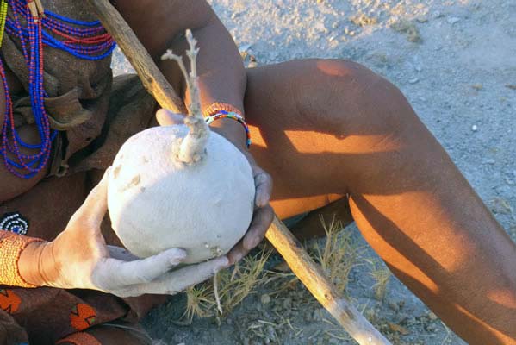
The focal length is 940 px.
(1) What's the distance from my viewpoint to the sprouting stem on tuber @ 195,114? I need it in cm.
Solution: 70.7 cm.
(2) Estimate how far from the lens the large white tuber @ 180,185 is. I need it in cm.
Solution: 75.5 cm.
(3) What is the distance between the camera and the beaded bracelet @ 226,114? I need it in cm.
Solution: 93.4 cm.
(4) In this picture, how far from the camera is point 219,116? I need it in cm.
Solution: 93.4 cm.
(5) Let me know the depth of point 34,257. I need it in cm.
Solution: 86.0 cm.
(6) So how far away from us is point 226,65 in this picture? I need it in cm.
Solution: 102.1 cm.
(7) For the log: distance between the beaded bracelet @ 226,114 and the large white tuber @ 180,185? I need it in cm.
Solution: 19.4 cm.
